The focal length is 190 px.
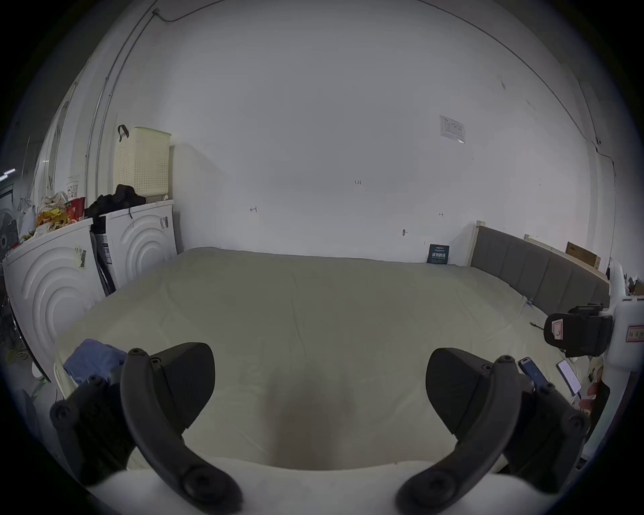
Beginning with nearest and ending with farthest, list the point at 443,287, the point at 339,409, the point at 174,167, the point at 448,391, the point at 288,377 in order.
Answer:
1. the point at 448,391
2. the point at 339,409
3. the point at 288,377
4. the point at 443,287
5. the point at 174,167

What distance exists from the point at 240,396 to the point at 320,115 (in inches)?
52.08

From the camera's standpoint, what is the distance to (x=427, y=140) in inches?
37.84

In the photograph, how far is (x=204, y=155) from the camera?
1013 mm

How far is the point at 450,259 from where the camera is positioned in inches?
47.57

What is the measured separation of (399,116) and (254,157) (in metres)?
0.955

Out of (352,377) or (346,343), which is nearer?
(352,377)

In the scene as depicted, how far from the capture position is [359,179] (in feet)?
3.503

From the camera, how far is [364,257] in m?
1.214

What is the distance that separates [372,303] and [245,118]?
1.291 meters

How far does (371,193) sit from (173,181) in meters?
1.427

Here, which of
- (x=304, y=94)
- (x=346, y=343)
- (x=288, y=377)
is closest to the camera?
(x=288, y=377)

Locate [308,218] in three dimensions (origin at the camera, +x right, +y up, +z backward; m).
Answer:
(-0.086, 0.243, -1.149)

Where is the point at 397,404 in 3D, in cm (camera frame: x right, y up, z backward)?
(15.2, -29.5, -29.0)

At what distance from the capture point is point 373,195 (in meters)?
1.097

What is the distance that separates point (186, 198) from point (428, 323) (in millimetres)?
1581

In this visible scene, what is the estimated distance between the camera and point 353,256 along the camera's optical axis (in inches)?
47.78

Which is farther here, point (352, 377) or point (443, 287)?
point (443, 287)

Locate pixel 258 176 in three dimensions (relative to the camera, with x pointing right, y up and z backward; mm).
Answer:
(-394, 506, -1070)

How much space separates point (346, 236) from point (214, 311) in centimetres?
87.0

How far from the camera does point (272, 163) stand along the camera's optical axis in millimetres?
1044

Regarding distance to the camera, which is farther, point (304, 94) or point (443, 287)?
point (304, 94)

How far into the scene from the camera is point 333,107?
3.025 ft
